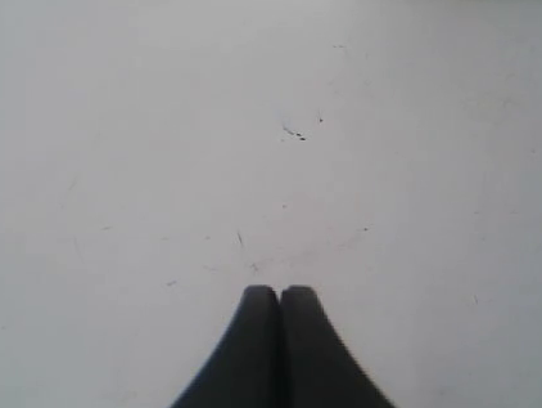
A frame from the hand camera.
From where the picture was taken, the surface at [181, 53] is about 376 millimetres away.
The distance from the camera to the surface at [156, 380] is 242 millimetres.
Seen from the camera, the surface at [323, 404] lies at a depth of 79 millimetres.
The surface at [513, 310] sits 249 millimetres from the camera.
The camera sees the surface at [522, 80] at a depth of 339 millimetres.
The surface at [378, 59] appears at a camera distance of 359 millimetres.
